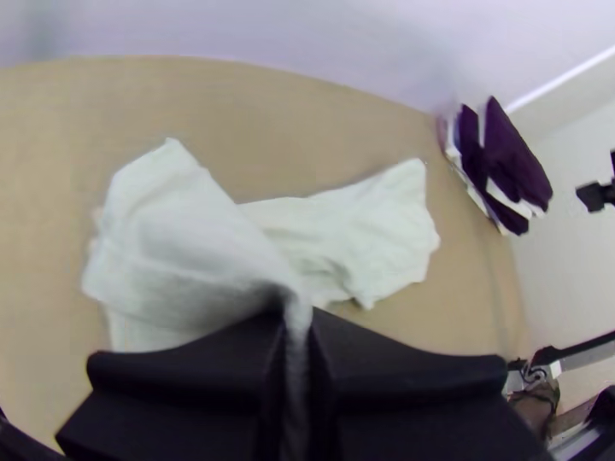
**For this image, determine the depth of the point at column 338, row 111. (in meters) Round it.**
approximately 0.45 m

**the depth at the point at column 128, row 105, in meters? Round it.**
approximately 0.26 m

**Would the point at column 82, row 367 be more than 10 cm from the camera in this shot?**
yes

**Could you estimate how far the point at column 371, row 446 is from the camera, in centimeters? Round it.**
approximately 3 cm

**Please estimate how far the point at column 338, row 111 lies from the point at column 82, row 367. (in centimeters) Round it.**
approximately 48 cm

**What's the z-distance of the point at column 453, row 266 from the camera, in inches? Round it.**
approximately 20 in

